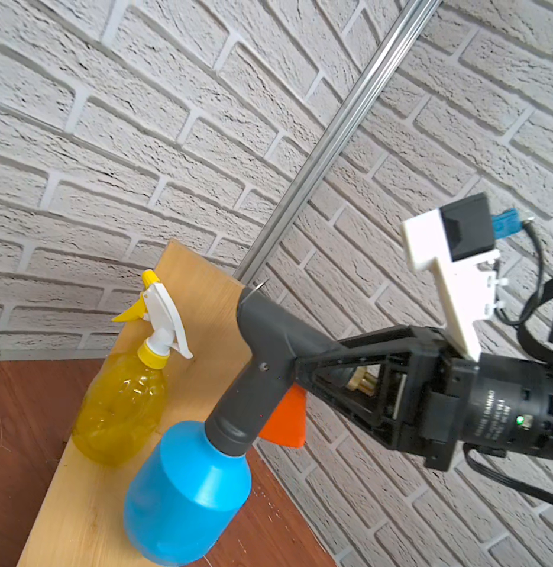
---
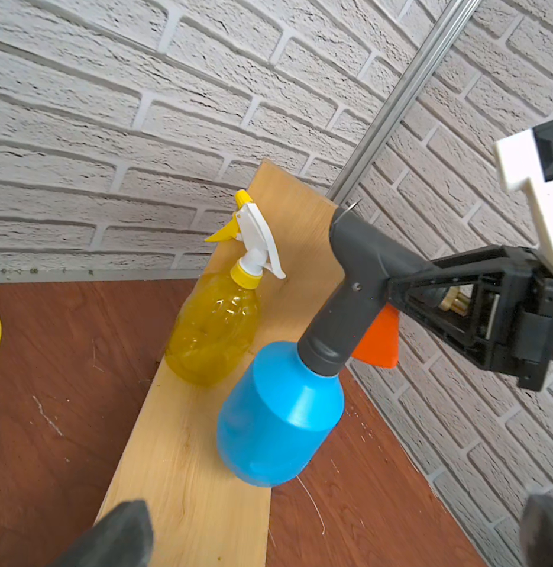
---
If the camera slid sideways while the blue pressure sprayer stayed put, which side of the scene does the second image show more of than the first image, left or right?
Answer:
left
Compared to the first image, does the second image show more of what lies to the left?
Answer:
yes
